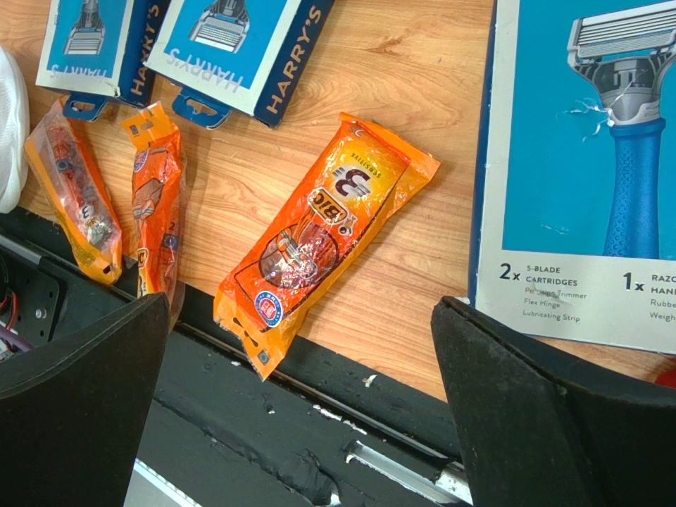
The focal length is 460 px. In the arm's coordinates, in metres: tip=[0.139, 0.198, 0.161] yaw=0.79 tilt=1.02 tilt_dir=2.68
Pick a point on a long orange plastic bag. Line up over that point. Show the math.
Long orange plastic bag: pixel (369, 173)
Going straight down, the gripper lands at: (413, 292)
Error right in the image ≈ -0.019 m
Error up in the image ≈ 0.073 m
Image right, in the arm's axes = (cos(yaw), sin(yaw)) = (cos(0.79), sin(0.79)) = (0.704, 0.710)
Image up, in the arm's axes = (-sin(yaw), cos(yaw)) = (-0.710, 0.704)
Move = error right · image right + error up · image up = -0.019 · (0.704, 0.710) + 0.073 · (-0.710, 0.704) = (-0.065, 0.038) m
New position = tip + move = (0.139, 0.198) + (-0.065, 0.038) = (0.074, 0.236) m
Length of the move = √((-0.065)² + 0.038²) = 0.075 m
Already lined up (within 0.02 m)? 0.075 ≥ 0.02, so no
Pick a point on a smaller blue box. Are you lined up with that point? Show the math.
Smaller blue box: pixel (234, 44)
Going straight down, the gripper lands at: (413, 292)
Error right in the image ≈ -0.109 m
Error up in the image ≈ 0.172 m
Image right, in the arm's axes = (cos(yaw), sin(yaw)) = (cos(0.79), sin(0.79)) = (0.704, 0.710)
Image up, in the arm's axes = (-sin(yaw), cos(yaw)) = (-0.710, 0.704)
Move = error right · image right + error up · image up = -0.109 · (0.704, 0.710) + 0.172 · (-0.710, 0.704) = (-0.199, 0.044) m
New position = tip + move = (0.139, 0.198) + (-0.199, 0.044) = (-0.060, 0.242) m
Length of the move = √((-0.199)² + 0.044²) = 0.204 m
Lined up (within 0.02 m)? 0.204 ≥ 0.02, so no
